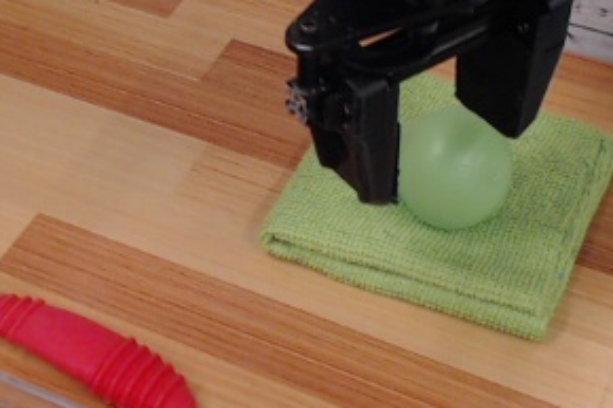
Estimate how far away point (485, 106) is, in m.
0.40
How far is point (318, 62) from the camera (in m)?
0.34
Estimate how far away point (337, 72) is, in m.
0.34
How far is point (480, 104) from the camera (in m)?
0.41
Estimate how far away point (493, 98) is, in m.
0.40
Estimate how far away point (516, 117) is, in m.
0.39
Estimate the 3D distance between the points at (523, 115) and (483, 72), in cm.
1.8
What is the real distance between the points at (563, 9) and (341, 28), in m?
0.08
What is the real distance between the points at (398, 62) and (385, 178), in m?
0.04
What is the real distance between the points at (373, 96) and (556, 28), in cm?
6.9
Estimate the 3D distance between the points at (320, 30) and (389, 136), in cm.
4.1
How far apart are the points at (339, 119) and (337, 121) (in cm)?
0.2
